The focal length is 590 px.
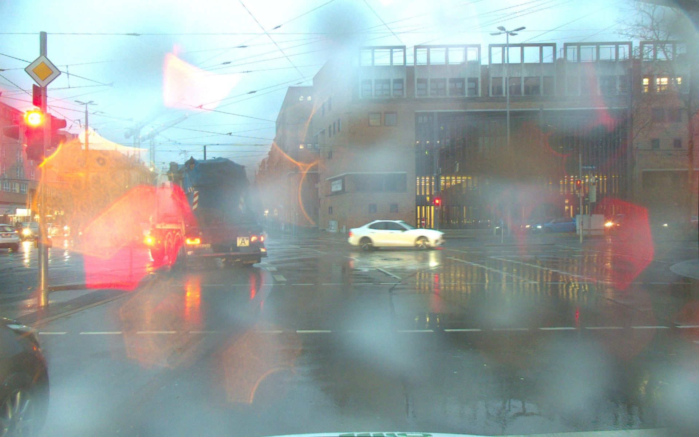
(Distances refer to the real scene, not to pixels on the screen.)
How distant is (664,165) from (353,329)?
67018 mm

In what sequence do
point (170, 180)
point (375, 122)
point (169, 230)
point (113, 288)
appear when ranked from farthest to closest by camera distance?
point (375, 122) → point (170, 180) → point (169, 230) → point (113, 288)

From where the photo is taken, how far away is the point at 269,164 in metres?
19.2

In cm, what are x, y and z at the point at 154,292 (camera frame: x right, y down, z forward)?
(-405, 151, 1189)

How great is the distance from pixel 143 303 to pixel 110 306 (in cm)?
54

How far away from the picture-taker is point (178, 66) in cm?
1108

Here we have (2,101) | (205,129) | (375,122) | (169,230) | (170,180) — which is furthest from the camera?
(375,122)

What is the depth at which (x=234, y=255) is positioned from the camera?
18176mm

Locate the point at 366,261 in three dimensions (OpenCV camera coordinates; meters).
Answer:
(0.55, 2.21, 29.10)

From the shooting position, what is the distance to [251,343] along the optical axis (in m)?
18.7

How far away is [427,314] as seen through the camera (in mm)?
9673

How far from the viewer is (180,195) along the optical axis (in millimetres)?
18230

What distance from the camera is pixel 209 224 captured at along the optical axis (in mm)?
18671

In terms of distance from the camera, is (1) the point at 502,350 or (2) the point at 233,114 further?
(1) the point at 502,350

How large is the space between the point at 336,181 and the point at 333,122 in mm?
7140

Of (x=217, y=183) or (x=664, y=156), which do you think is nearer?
(x=217, y=183)

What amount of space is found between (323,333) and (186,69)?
593 cm

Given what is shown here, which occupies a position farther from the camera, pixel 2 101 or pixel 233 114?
pixel 233 114

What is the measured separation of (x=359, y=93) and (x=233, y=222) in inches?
1994

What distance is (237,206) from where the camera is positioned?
1921cm

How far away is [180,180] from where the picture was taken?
18.2m

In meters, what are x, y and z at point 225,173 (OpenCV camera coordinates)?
(-4.12, -1.26, 18.73)

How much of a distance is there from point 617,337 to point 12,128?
10.1 meters
